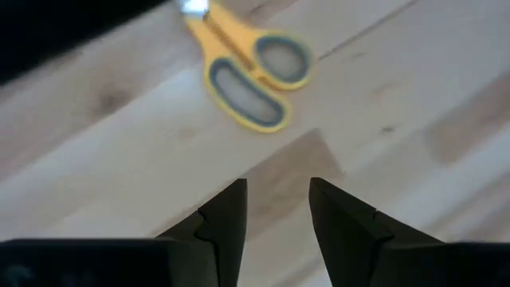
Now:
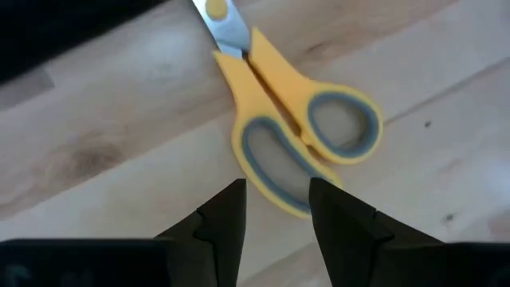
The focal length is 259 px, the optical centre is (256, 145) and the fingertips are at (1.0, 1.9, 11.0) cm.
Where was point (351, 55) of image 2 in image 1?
[283, 9]
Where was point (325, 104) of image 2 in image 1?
[270, 46]
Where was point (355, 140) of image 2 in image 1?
[296, 72]
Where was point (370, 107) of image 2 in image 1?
[303, 45]
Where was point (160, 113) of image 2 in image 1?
[153, 64]
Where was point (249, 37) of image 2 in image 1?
[207, 4]
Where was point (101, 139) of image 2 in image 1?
[115, 85]
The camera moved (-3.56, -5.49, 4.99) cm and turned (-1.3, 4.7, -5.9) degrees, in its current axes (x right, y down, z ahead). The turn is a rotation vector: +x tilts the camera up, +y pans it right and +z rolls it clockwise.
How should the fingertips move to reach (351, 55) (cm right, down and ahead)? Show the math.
Match in image 1: (283, 9)
Lens distortion: small
Without the rotation = (283, 9) rotated by (1.3, -4.7, 5.9) degrees = (276, 5)
Shift in x = 276 - 351 = -75 px
Pixels from centre = 276 - 256 = 20 px
Depth = (focal length * move right - pixels from centre * move ahead) / shift = (259 * (-3.56) - 20 * 4.99) / (-75) = (-922.04 - 99.8) / (-75) = -1021.84 / (-75) = 13.6 cm
Right of the camera = (x - centre x) * depth / focal length = (351 - 256) * 13.6 / 259 = 5.0 cm
Down from the camera = (y - centre y) * depth / focal length = (55 - 145) * 13.6 / 259 = -4.7 cm
From the fingertips = (right, down, depth) - fingertips = (5.0, -4.7, 13.6) - (1.0, 1.9, 11.0) = (4.0, -6.6, 2.6) cm
Is that point where the fingertips would close? no
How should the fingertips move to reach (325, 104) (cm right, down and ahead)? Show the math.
Match in image 1: (270, 46)
Lens distortion: small
Without the rotation = (270, 46) rotated by (1.3, -4.7, 5.9) degrees = (259, 40)
Shift in x = 259 - 325 = -66 px
Pixels from centre = 259 - 256 = 3 px
Depth = (focal length * move right - pixels from centre * move ahead) / shift = (259 * (-3.56) - 3 * 4.99) / (-66) = (-922.04 - 14.97) / (-66) = -937.01 / (-66) = 14.2 cm
Right of the camera = (x - centre x) * depth / focal length = (325 - 256) * 14.2 / 259 = 3.8 cm
Down from the camera = (y - centre y) * depth / focal length = (104 - 145) * 14.2 / 259 = -2.2 cm
From the fingertips = (right, down, depth) - fingertips = (3.8, -2.2, 14.2) - (1.0, 1.9, 11.0) = (2.8, -4.1, 3.2) cm
Is that point where the fingertips would close? no
